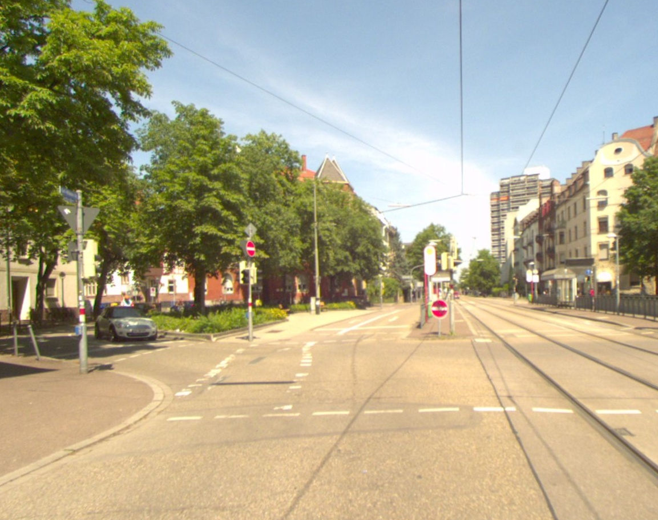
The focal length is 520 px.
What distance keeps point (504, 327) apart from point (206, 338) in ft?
42.8

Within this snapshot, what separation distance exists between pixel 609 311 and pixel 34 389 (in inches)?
1024

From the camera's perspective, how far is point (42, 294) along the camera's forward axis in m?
38.3

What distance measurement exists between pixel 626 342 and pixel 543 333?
407 cm

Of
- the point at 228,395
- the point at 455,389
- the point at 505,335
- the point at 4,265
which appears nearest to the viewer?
the point at 455,389

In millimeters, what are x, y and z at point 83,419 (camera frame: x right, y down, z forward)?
(-3644, 2437, 8110)

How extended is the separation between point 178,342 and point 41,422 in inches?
552

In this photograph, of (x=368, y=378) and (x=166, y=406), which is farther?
(x=368, y=378)

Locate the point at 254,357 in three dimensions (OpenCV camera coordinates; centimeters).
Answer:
(-205, 285, 1515)

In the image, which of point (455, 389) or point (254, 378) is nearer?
point (455, 389)

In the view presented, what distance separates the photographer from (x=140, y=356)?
1674 cm

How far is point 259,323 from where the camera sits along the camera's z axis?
88.9 ft

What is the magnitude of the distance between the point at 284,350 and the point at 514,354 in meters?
7.37

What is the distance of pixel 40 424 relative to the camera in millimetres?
7723

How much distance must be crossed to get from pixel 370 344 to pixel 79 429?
34.4 feet

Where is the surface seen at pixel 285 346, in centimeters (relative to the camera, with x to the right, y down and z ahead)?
(-139, 309, 1825)

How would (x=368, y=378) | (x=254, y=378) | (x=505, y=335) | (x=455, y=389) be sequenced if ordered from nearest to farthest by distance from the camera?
(x=455, y=389) < (x=368, y=378) < (x=254, y=378) < (x=505, y=335)

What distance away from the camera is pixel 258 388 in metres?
10.1

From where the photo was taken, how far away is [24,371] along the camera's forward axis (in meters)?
13.6

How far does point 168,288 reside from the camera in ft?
259

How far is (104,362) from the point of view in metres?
15.7

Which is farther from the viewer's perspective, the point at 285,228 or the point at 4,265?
the point at 4,265

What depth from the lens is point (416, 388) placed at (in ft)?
28.8
